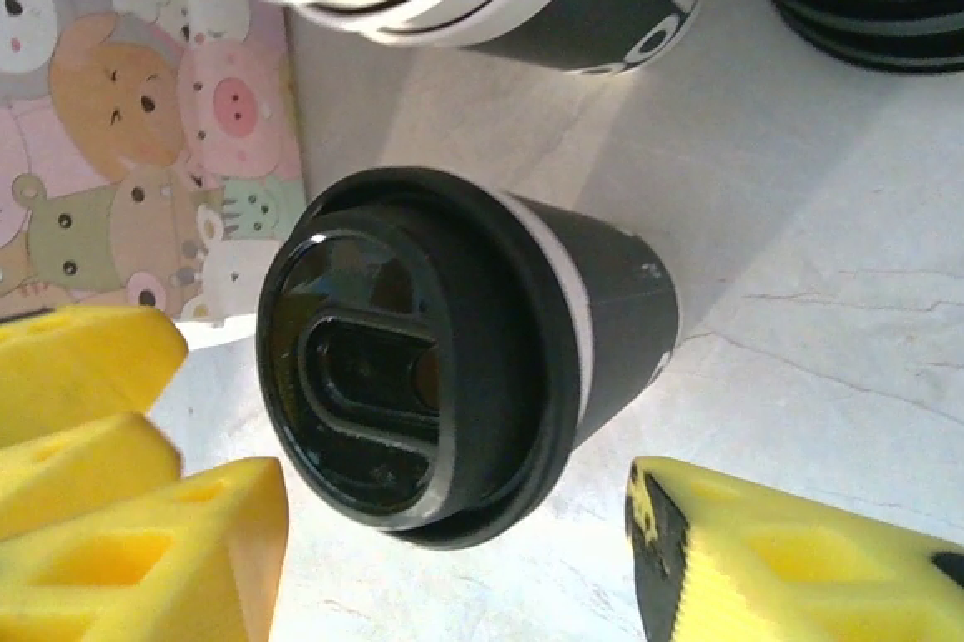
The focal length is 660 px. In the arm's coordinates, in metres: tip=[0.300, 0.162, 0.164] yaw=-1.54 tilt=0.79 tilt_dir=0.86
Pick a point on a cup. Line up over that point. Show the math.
Cup: pixel (452, 351)
Spot straight below the gripper: (732, 363)
Offset right in the picture ≈ -0.019 m
Offset up in the picture ≈ 0.016 m
Picture right, in the arm's axes = (cos(yaw), sin(yaw)) = (cos(-1.54), sin(-1.54)) = (0.031, -1.000)
Picture up, in the arm's axes = (-sin(yaw), cos(yaw)) = (1.000, 0.031)
Move = offset right * picture right + offset up * picture up = -0.019 * (0.031, -1.000) + 0.016 * (1.000, 0.031) = (0.015, 0.019) m
Goal = tip + move = (0.300, 0.162) + (0.015, 0.019) = (0.315, 0.181) m
Length of the move = sqrt(0.015^2 + 0.019^2) = 0.024 m
Lined up before the move (within 0.02 m)? 0.024 >= 0.02, so no
